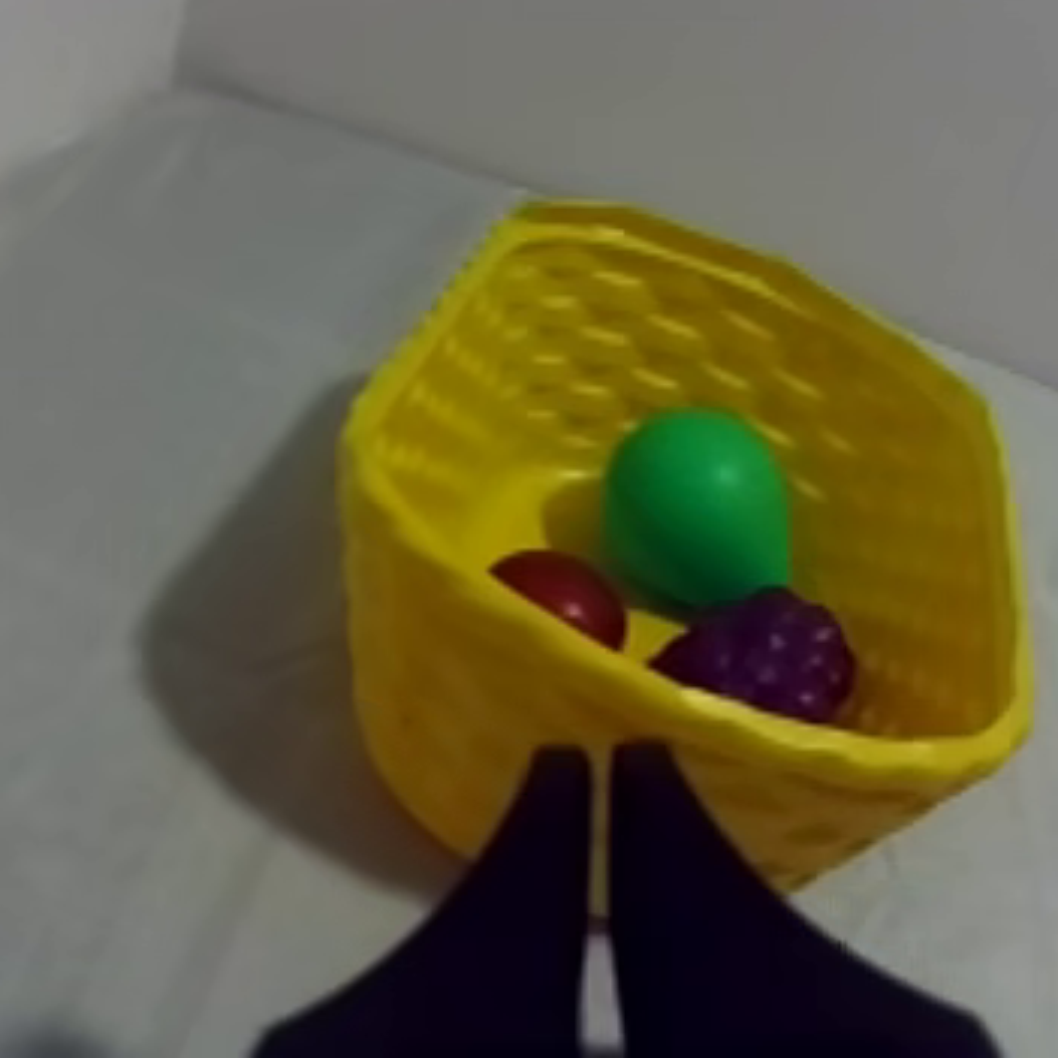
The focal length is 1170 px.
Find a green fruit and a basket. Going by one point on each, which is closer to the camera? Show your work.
Green fruit: at (691, 480), depth: about 37.7 cm
Basket: at (613, 321), depth: about 42.2 cm
Compare the depths: 37.7 < 42.2
Closer to the camera: green fruit
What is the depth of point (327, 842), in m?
0.294
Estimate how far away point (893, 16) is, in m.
0.544
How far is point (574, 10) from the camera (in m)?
0.581
